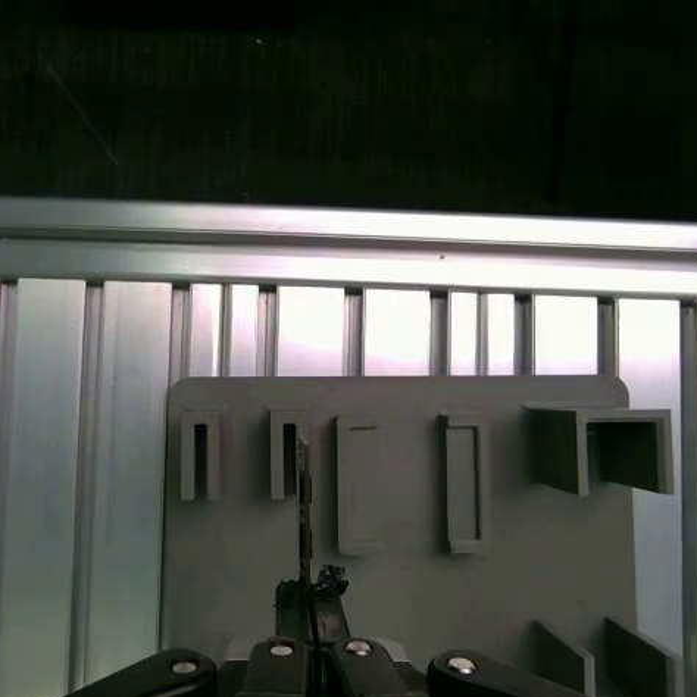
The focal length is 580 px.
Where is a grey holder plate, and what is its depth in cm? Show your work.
Position in the image: (474, 500)
Opposite edges: (166, 529), (633, 540)
Size in the image = sqrt((633 - 166)^2 + (540 - 529)^2) = 467 px
Real size ≈ 20.9 cm
Distance from the camera = focal length * real size / size in the image = 580 * 20.9 / 467 = 26.0 cm
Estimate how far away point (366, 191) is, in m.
1.095
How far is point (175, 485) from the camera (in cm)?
25.7
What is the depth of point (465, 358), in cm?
26.7
